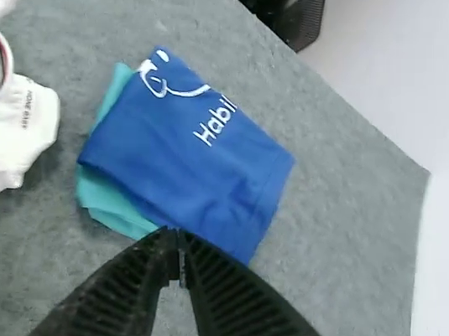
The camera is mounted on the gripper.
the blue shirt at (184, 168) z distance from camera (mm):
327
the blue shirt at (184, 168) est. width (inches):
6.9
